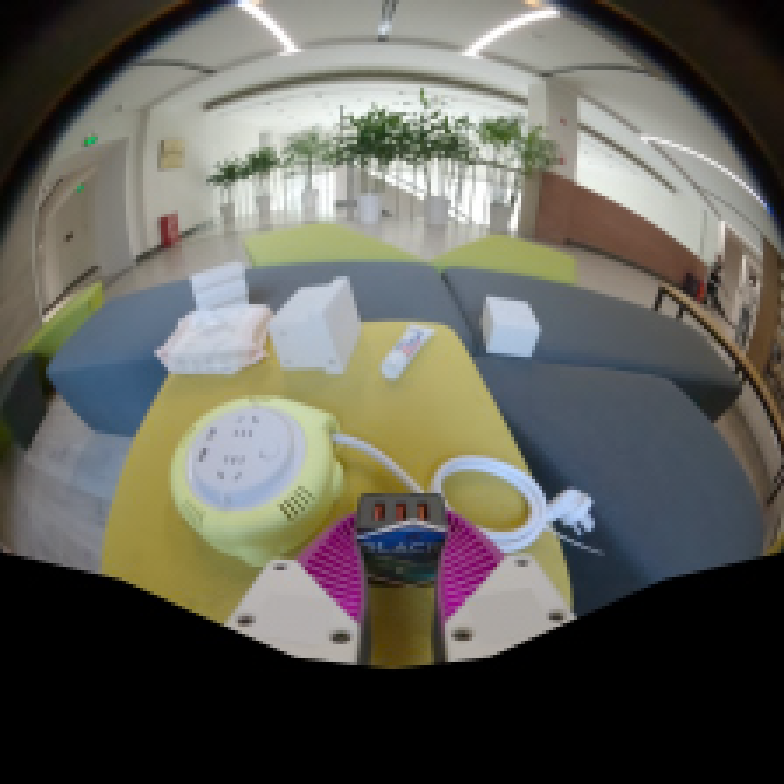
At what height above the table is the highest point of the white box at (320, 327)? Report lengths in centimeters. 7.7
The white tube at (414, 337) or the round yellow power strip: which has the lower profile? white tube
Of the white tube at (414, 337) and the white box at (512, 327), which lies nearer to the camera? white tube
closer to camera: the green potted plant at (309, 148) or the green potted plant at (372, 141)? green potted plant at (372, 141)
